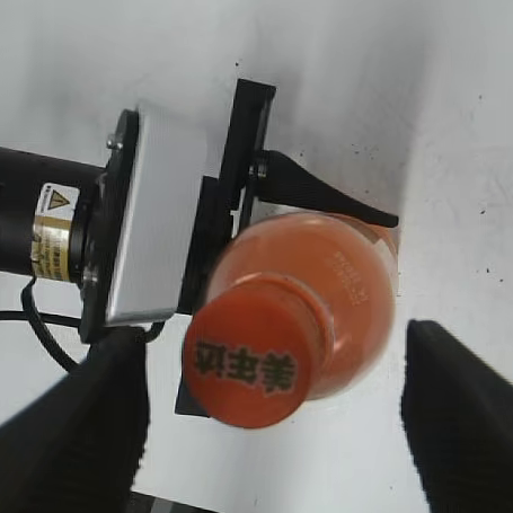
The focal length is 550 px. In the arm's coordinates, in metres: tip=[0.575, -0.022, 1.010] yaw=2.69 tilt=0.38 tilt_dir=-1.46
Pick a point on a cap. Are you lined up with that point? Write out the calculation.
Cap: at (253, 357)
Going straight down, the gripper lands at: (277, 366)
Gap right in the image ≈ -0.004 m
Gap up in the image ≈ 0.005 m
Image right, in the arm's axes = (cos(yaw), sin(yaw)) = (cos(2.69), sin(2.69)) = (-0.900, 0.436)
Image up, in the arm's axes = (-sin(yaw), cos(yaw)) = (-0.436, -0.900)
Move = gap right · image right + gap up · image up = -0.004 · (-0.900, 0.436) + 0.005 · (-0.436, -0.900) = (0.001, -0.006) m
New position = tip + move = (0.575, -0.022) + (0.001, -0.006) = (0.576, -0.028) m
Length of the move = √(0.001² + (-0.006)²) = 0.006 m
Lined up (within 0.02 m)? 0.006 < 0.02, so yes
